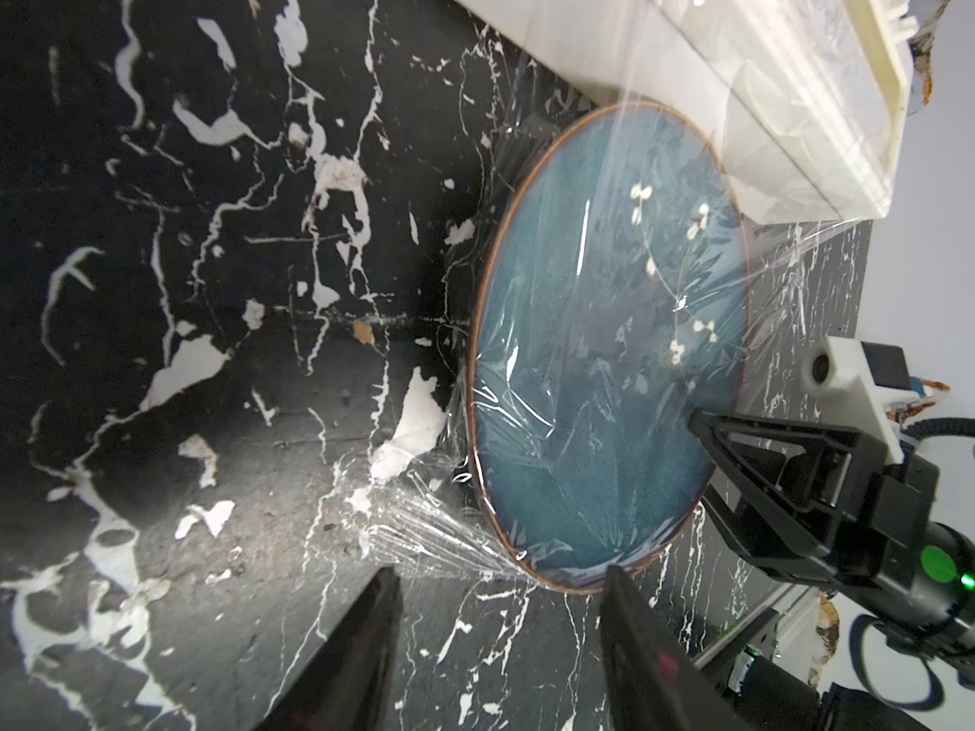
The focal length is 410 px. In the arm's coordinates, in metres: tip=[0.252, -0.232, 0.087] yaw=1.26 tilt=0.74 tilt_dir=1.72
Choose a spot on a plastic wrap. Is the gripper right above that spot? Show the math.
Plastic wrap: at (627, 295)
Where the gripper would land: (376, 476)
Error right in the picture ≈ 0.119 m
Error up in the picture ≈ 0.060 m
Picture right, in the arm's axes = (cos(yaw), sin(yaw)) = (cos(1.26), sin(1.26)) = (0.306, 0.952)
Picture up, in the arm's axes = (-sin(yaw), cos(yaw)) = (-0.952, 0.306)
Move = error right * picture right + error up * picture up = 0.119 * (0.306, 0.952) + 0.060 * (-0.952, 0.306) = (-0.021, 0.132) m
New position = tip + move = (0.252, -0.232) + (-0.021, 0.132) = (0.231, -0.100) m
Length of the move = sqrt((-0.021)^2 + 0.132^2) = 0.134 m
Lined up (within 0.02 m)? 0.134 >= 0.02, so no
